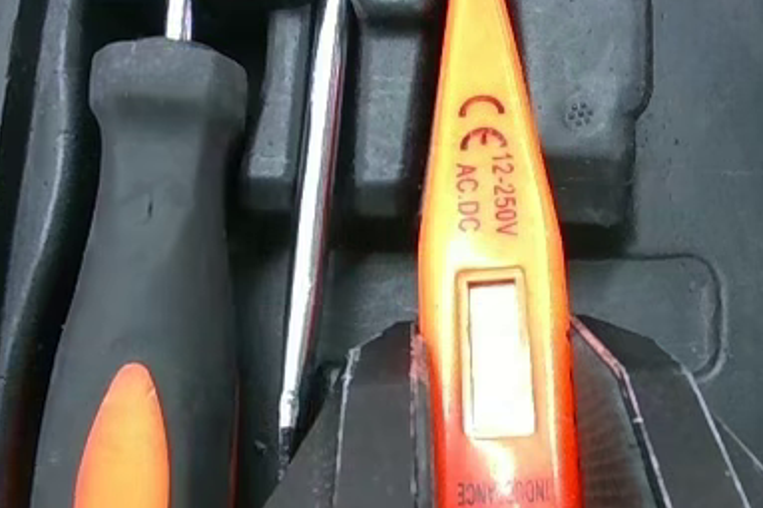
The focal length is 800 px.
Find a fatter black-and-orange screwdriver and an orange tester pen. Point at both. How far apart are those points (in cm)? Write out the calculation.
Fatter black-and-orange screwdriver: pixel (132, 483), depth ~ 9.3 cm
Orange tester pen: pixel (483, 186), depth ~ 9.9 cm
Offset in the image plane ~ 5.5 cm
Depth offset = 9.9 - 9.3 = 0.6 cm
Distance = sqrt(offset in the image plane**2 + depth offset**2) = sqrt(5.5**2 + 0.6**2) = 5.5 cm
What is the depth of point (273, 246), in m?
0.122
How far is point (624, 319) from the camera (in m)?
0.124
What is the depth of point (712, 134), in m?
0.126
